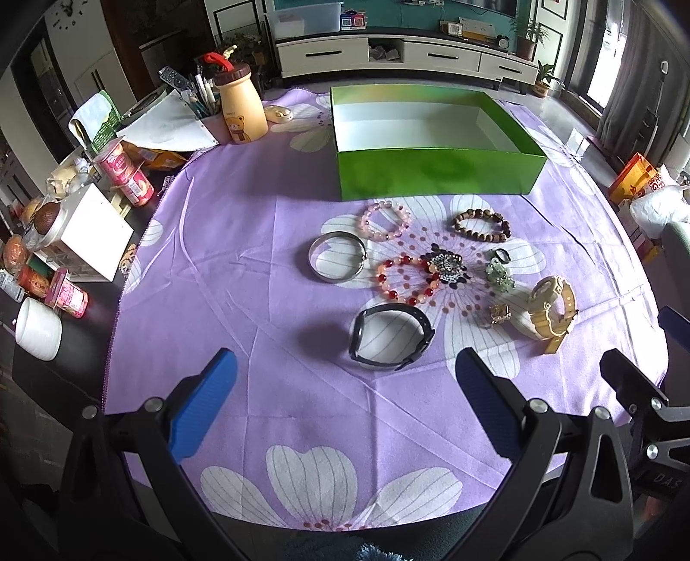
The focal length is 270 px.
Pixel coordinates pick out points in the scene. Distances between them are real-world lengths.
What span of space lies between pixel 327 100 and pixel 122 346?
564 millimetres

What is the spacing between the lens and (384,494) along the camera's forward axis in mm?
156

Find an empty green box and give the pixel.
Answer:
[436, 175]

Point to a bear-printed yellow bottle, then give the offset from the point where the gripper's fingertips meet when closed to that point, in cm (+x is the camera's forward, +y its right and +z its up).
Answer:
(239,108), offset (21.6, -17.1, 30.4)

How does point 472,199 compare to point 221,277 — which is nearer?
point 221,277

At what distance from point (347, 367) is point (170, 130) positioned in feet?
1.561

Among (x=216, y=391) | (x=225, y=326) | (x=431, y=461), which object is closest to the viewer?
(x=216, y=391)

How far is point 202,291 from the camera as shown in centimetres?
26.0

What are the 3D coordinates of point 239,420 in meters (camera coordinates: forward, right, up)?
(0.196, -0.094, -0.130)

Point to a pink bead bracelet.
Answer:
(386, 220)

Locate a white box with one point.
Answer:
(84, 235)

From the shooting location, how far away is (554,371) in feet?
0.629

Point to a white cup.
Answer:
(37, 328)

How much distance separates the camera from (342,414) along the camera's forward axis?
0.644ft

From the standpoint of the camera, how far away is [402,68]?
1.413 meters

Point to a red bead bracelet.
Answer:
(406,285)

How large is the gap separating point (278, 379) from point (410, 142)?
36.9 centimetres

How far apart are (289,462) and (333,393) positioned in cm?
7.4

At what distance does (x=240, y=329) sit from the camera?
23.7 cm

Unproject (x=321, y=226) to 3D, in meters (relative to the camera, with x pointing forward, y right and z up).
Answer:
(0.294, -0.027, 0.053)

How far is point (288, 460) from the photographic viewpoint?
178 mm

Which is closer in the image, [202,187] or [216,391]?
[216,391]

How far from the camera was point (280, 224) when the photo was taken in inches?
11.77
